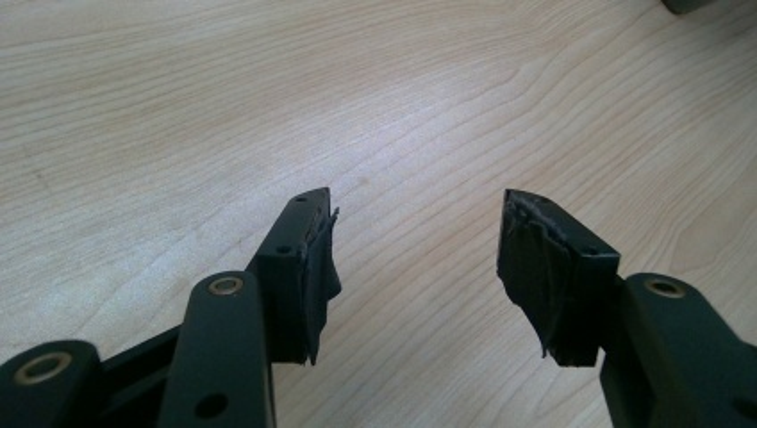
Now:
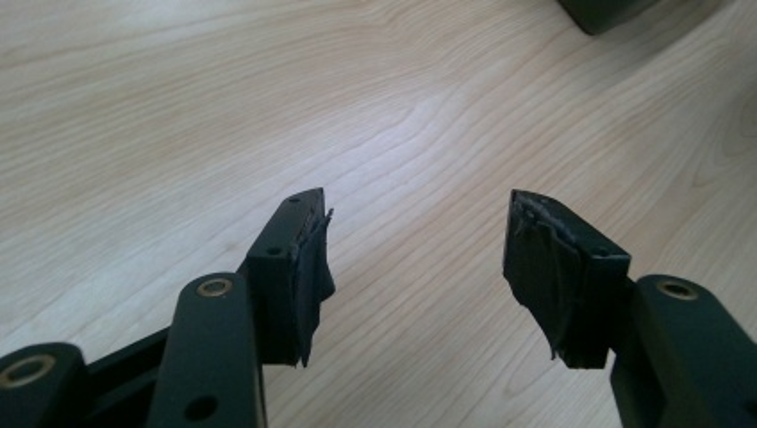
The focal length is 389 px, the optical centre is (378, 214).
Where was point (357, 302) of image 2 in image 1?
[474, 244]
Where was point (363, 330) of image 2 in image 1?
[480, 270]
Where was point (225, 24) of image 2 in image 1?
out of view
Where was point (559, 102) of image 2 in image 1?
[648, 76]
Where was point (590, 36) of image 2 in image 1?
[675, 15]
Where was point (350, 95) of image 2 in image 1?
[463, 51]
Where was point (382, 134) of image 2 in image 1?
[492, 91]
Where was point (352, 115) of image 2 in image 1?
[465, 70]
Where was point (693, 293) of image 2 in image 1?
on the gripper
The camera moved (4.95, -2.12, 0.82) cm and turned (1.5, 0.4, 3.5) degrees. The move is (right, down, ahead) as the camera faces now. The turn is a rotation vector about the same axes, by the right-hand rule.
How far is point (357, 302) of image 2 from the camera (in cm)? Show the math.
In image 1: (474, 244)
Lens distortion: small
With the camera's turn undone = (474, 244) rotated by (-1.5, -0.4, -3.5) degrees = (473, 248)
Shift in x = 473 - 357 = 116 px
Pixels from centre = 473 - 378 = 95 px
Depth = (focal length * move right - pixels from centre * move ahead) / shift = (389 * 4.95 - 95 * 0.82) / 116 = (1925.55 - 77.9) / 116 = 1847.65 / 116 = 15.9 cm
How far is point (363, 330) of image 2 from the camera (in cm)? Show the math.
In image 1: (480, 270)
Lens distortion: small
With the camera's turn undone = (480, 270) rotated by (-1.5, -0.4, -3.5) degrees = (481, 274)
Shift in x = 481 - 363 = 118 px
Pixels from centre = 481 - 378 = 103 px
Depth = (focal length * move right - pixels from centre * move ahead) / shift = (389 * 4.95 - 103 * 0.82) / 118 = (1925.55 - 84.46) / 118 = 1841.09 / 118 = 15.6 cm
